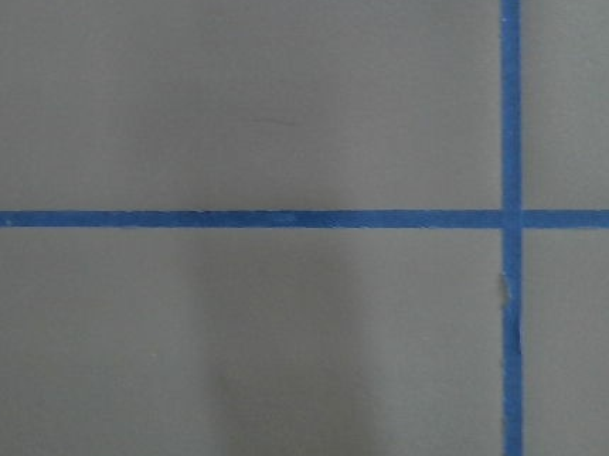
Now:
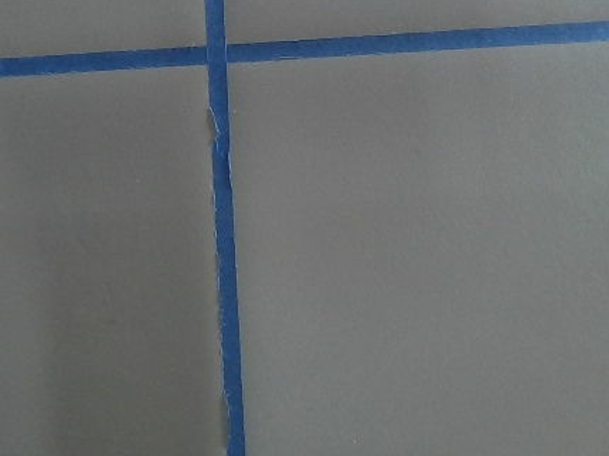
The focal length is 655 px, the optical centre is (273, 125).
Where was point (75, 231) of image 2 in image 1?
[362, 382]
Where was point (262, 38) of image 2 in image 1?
[561, 206]
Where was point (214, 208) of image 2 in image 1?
[503, 372]
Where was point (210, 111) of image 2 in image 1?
[503, 275]
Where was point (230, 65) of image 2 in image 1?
[525, 230]
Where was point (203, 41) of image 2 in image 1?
[498, 205]
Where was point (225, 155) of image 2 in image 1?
[517, 320]
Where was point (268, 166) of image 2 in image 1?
[561, 334]
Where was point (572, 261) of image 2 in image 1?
out of view
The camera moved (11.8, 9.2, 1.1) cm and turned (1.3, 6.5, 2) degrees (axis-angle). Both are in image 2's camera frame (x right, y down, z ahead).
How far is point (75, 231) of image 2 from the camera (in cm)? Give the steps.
Same point in image 1: (362, 382)
Lens distortion: small
Corrected for the turn = (362, 382) rotated by (-1.3, -6.5, -2) degrees = (297, 395)
Shift in x = 297 − 75 = 222 px
Pixels from centre = 297 − 273 = 24 px
Depth = (focal length × move right − pixels from centre × move ahead) ÷ shift = (655 × 11.8 − 24 × 1.1) ÷ 222 = (7729 − 26.4) ÷ 222 = 7702.6 ÷ 222 = 34.7 cm
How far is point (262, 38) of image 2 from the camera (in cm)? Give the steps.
Same point in image 1: (561, 206)
Lens distortion: small
Corrected for the turn = (561, 206) rotated by (-1.3, -6.5, -2) degrees = (480, 209)
Shift in x = 480 − 262 = 218 px
Pixels from centre = 480 − 273 = 207 px
Depth = (focal length × move right − pixels from centre × move ahead) ÷ shift = (655 × 11.8 − 207 × 1.1) ÷ 218 = (7729 − 227.7) ÷ 218 = 7501.3 ÷ 218 = 34.4 cm
